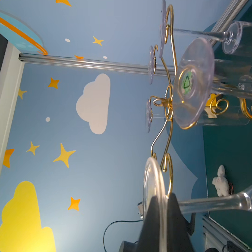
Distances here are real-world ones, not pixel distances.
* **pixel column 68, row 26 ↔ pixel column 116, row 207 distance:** 77 centimetres
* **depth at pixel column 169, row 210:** 8 centimetres
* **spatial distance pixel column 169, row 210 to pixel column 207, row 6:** 63 centimetres
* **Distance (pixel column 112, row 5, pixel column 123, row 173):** 67 centimetres
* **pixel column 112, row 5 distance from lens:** 53 centimetres
